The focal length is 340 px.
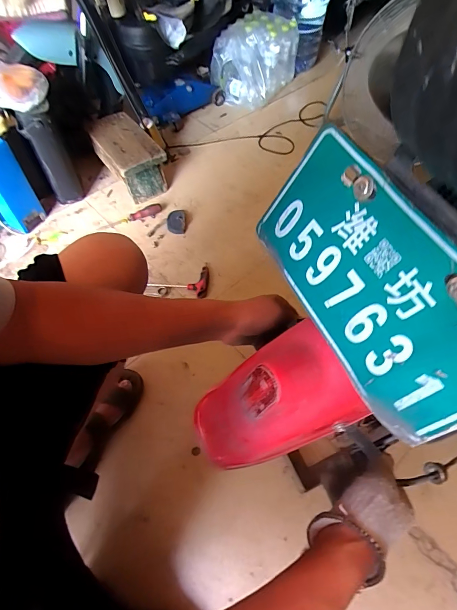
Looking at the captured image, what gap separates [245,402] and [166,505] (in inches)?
20.93

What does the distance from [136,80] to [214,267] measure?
2.569 feet

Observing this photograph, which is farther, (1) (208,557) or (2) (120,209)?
(2) (120,209)

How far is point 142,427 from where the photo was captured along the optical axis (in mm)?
794

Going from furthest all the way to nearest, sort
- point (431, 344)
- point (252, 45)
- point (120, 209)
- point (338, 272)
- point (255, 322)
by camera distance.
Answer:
point (252, 45) > point (120, 209) > point (255, 322) > point (338, 272) > point (431, 344)

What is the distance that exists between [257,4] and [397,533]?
6.549 feet

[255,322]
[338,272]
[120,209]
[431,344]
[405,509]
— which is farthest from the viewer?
[120,209]

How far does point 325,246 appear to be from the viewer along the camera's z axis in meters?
0.226

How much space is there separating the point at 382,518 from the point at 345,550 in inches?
2.03

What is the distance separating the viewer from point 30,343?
0.370 meters

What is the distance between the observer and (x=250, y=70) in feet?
4.745

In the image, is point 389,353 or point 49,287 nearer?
point 389,353

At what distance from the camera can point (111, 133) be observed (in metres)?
1.114

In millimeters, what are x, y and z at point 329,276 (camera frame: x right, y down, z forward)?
(67, -19, 227)

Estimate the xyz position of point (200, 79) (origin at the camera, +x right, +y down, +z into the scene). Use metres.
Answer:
(-0.108, -0.881, 1.339)

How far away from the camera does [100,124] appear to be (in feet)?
3.627

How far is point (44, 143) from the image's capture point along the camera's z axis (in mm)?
953

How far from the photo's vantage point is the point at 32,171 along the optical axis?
104.3 centimetres

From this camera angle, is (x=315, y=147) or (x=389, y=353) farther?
(x=315, y=147)

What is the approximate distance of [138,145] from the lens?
1.073 m

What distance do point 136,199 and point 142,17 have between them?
0.506 meters

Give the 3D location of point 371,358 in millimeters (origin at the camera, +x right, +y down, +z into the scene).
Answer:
(86, 32, 205)

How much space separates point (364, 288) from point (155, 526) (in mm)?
706
